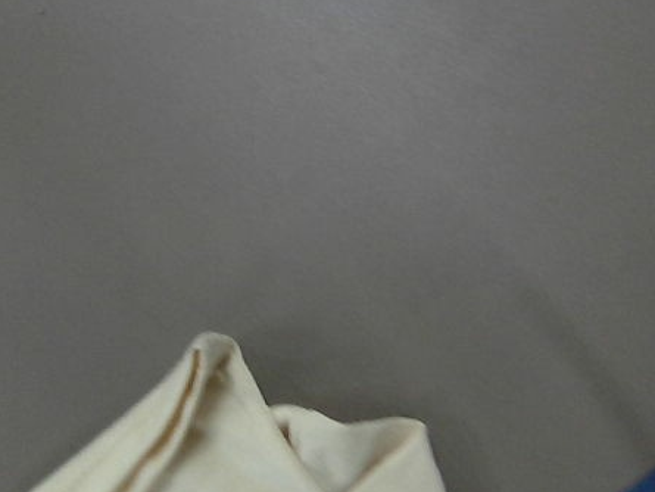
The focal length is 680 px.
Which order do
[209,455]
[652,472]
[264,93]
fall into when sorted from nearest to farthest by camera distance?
[652,472] < [209,455] < [264,93]

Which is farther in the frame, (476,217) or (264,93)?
(264,93)

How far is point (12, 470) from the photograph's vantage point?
292 millimetres

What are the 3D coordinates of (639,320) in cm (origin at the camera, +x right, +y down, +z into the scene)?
(11.2, 2.7, 25.0)

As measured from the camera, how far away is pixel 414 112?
27.7 cm

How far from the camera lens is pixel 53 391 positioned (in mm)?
292

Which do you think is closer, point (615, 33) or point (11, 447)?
point (615, 33)

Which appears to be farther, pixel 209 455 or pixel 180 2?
pixel 180 2

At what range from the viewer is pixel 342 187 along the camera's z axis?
0.279m

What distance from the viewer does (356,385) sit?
26.6cm

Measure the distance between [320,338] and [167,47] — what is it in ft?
0.489

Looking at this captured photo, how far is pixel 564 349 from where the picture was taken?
0.831 ft

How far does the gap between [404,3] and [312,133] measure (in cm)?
6.7

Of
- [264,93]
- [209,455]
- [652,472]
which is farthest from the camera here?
[264,93]

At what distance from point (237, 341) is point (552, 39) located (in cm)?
17.5

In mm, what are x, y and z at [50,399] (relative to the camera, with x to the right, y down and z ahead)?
(-119, 66, 292)

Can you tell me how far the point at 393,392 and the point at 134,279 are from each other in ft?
0.391

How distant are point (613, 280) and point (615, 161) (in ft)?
0.148

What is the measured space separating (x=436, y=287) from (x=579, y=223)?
5.8 cm

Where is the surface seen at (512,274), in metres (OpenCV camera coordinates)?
(0.070, 0.011, 0.261)

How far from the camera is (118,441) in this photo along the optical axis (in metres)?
0.279

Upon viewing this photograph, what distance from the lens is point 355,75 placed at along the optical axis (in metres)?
0.285

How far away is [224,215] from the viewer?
287 millimetres
